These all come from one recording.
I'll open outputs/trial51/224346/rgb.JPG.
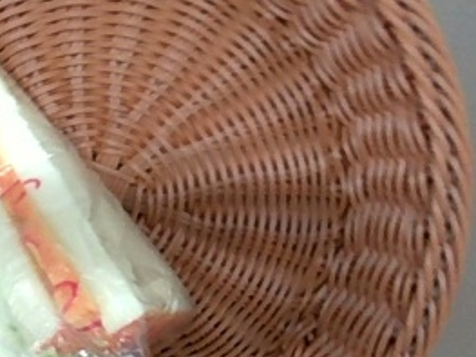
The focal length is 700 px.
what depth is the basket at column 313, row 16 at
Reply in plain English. I'd say 29.5 centimeters.
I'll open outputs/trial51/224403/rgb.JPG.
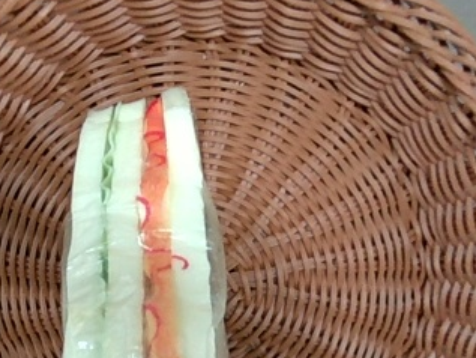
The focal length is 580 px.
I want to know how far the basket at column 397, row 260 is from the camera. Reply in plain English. That's 27.8 centimeters.
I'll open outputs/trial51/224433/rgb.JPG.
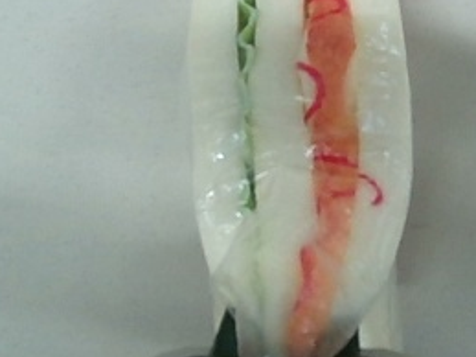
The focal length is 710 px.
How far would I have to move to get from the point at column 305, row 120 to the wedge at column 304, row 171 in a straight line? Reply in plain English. My estimate is 1.0 centimeters.
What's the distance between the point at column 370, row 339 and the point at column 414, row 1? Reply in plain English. About 10.6 centimeters apart.
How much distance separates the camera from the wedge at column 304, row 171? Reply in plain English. The wedge at column 304, row 171 sits about 13.4 centimeters away.
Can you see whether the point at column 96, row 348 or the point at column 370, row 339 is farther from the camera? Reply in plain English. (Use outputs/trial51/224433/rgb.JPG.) The point at column 96, row 348, it's more distant.
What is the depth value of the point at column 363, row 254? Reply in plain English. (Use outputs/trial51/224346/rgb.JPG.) Maybe 31.3 centimeters.
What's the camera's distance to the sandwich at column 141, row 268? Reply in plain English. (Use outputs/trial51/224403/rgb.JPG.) Estimated at 19.3 centimeters.
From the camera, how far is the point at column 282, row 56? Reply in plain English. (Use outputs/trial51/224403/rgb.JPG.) Roughly 27.0 centimeters.
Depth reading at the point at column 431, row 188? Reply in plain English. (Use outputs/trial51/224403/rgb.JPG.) Looks like 27.2 centimeters.
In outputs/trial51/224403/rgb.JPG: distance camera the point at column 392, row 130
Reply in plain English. The depth is 27.3 centimeters.
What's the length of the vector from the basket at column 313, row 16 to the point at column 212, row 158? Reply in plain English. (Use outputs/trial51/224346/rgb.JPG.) About 7.1 centimeters, straight-line.
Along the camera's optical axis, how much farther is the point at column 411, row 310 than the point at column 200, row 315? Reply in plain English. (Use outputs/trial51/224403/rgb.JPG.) That's about 9.7 centimeters.
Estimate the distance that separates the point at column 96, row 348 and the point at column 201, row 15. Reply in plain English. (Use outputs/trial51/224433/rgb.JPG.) Looks like 15.6 centimeters.
